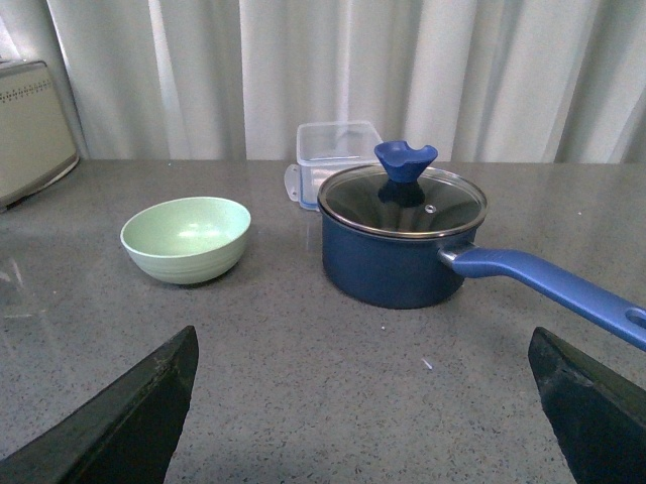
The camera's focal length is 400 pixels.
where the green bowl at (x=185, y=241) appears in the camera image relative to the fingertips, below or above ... Above.
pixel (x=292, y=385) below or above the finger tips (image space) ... Below.
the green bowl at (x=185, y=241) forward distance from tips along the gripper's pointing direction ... 34.8 centimeters.
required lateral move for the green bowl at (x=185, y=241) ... Left.
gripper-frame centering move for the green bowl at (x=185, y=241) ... 17.7 centimeters to the left / 16.8 centimeters down.
